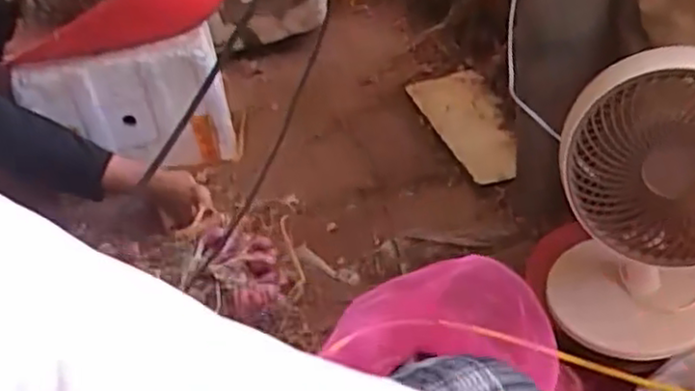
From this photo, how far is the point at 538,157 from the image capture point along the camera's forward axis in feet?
4.625

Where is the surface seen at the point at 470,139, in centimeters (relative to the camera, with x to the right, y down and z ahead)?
(28.1, -12.7, 160.2)

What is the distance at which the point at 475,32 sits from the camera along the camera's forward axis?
1881 millimetres

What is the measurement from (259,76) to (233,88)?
0.306ft

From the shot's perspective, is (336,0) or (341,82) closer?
(341,82)

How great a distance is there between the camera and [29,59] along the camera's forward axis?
1.489 metres

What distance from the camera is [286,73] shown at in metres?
1.925

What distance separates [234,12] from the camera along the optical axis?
1882 millimetres

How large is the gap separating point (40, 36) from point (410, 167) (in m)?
0.821

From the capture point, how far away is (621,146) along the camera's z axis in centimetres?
77.8

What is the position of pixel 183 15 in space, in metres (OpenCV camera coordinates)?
(-0.318, -0.350, 1.414)

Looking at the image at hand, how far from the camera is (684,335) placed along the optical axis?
841 millimetres

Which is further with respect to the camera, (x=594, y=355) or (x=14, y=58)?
(x=14, y=58)

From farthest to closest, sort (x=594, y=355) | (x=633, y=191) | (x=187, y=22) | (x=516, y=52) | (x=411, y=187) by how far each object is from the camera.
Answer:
(x=411, y=187), (x=187, y=22), (x=516, y=52), (x=594, y=355), (x=633, y=191)

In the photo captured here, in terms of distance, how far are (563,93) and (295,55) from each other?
0.965 m

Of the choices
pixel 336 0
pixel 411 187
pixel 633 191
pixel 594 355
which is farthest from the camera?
pixel 336 0

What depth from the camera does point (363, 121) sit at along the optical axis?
5.869 ft

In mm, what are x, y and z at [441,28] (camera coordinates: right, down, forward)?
(262, -466, 1977)

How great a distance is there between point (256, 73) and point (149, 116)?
493mm

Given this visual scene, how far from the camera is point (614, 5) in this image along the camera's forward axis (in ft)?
3.341

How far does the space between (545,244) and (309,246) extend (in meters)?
0.522

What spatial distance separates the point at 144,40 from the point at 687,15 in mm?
1014

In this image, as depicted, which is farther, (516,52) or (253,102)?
(253,102)
